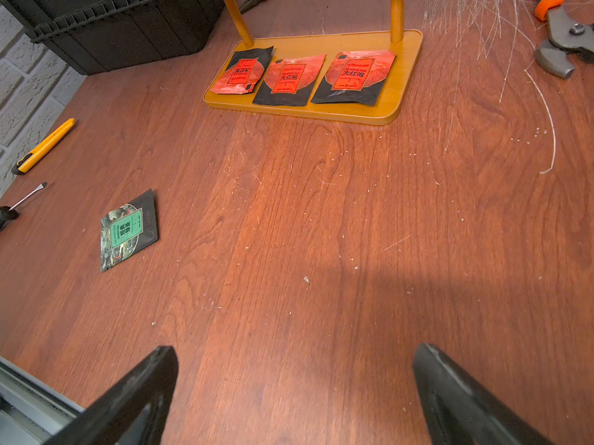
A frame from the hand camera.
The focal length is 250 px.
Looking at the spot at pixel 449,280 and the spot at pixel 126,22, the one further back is the spot at pixel 126,22.
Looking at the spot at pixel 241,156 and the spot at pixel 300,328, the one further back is the spot at pixel 241,156.
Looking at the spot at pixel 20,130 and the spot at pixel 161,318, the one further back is the spot at pixel 20,130.
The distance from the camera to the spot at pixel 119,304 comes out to 29.3 cm.
